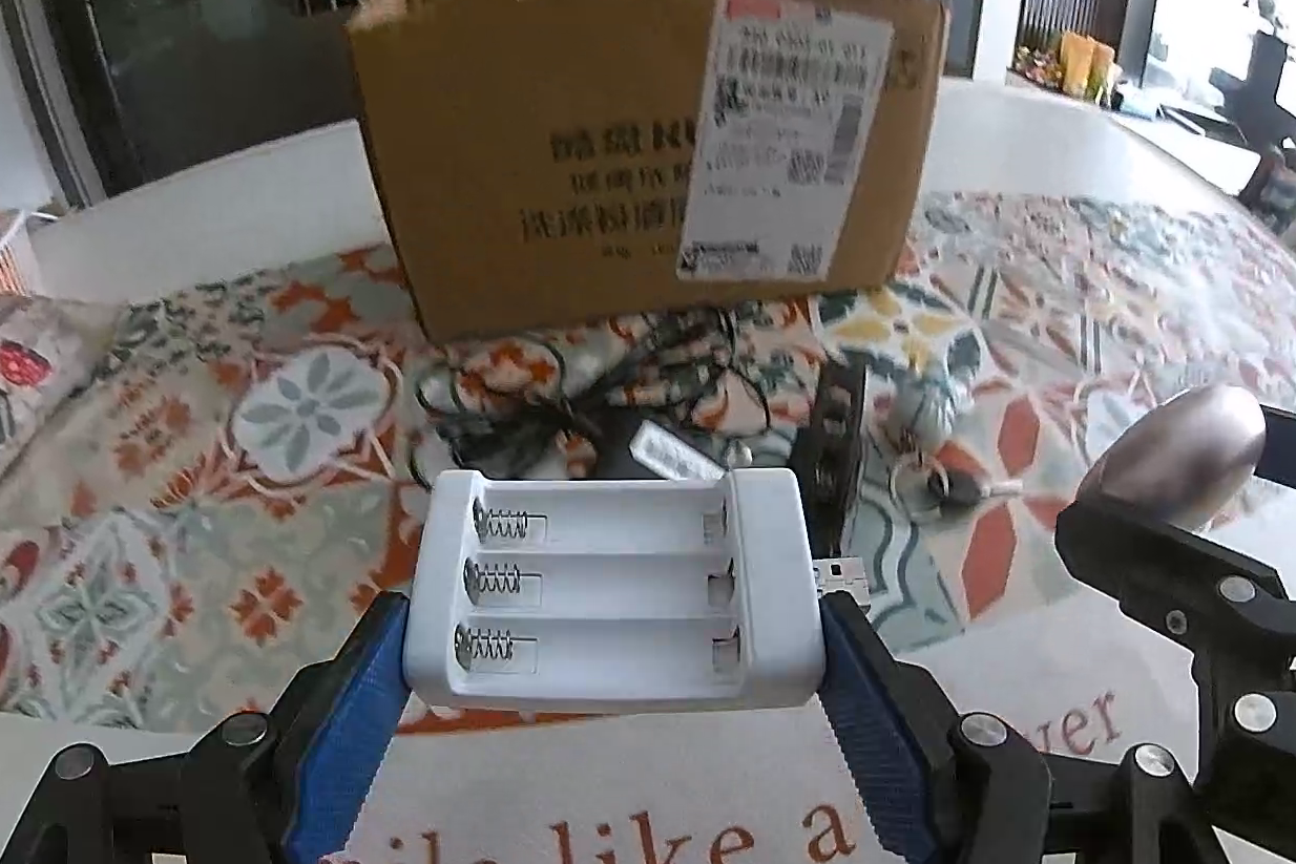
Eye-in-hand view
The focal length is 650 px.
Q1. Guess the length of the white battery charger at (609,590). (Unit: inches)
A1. 3.0 inches

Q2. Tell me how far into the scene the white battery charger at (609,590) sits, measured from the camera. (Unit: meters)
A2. 0.122 meters

